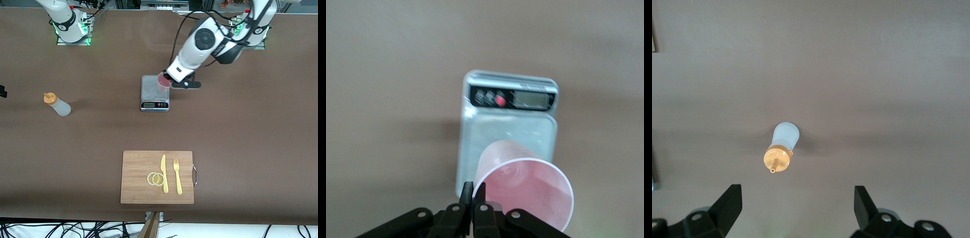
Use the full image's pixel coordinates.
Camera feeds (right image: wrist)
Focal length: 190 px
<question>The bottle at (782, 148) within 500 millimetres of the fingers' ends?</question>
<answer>Yes.</answer>
